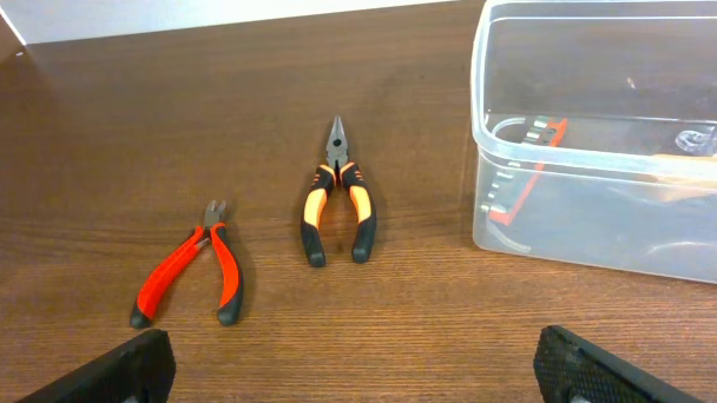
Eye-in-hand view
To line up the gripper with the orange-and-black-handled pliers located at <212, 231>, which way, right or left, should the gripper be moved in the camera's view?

left

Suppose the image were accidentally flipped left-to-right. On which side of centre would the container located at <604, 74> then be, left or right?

left

